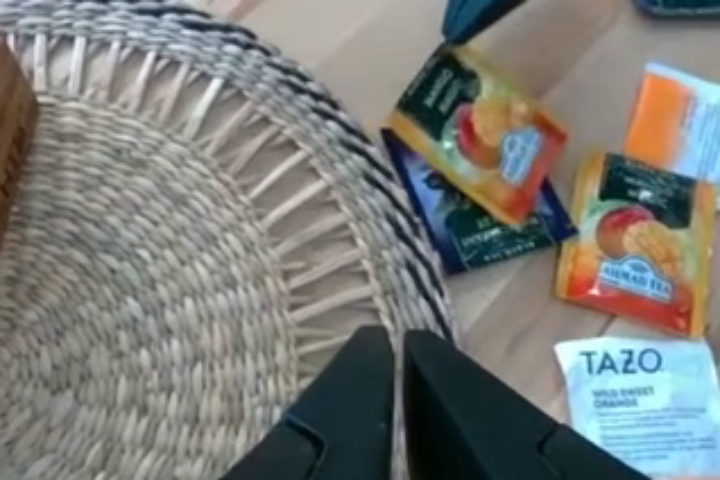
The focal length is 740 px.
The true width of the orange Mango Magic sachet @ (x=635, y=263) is 6.0 cm.
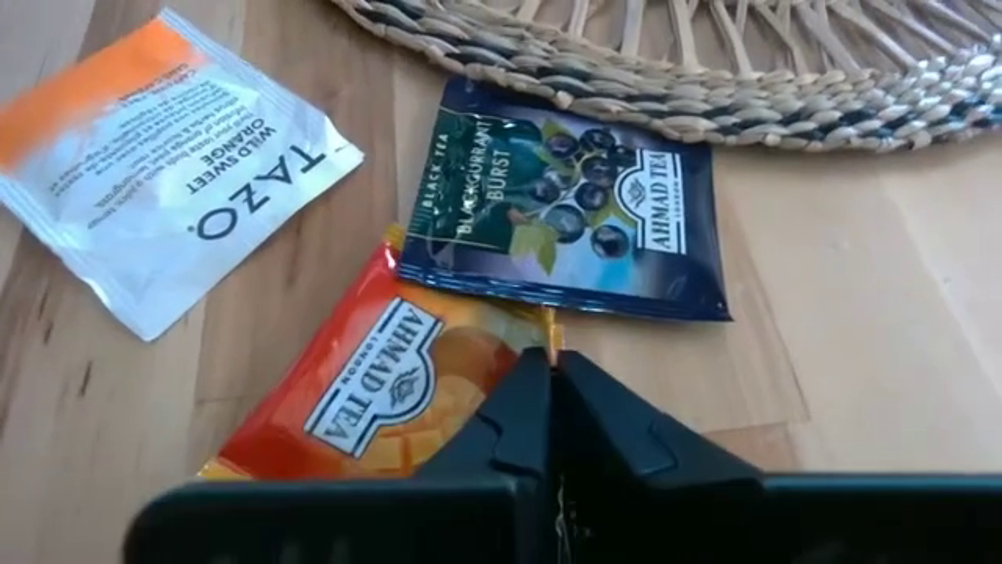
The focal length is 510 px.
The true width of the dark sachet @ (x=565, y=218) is 7.6 cm.
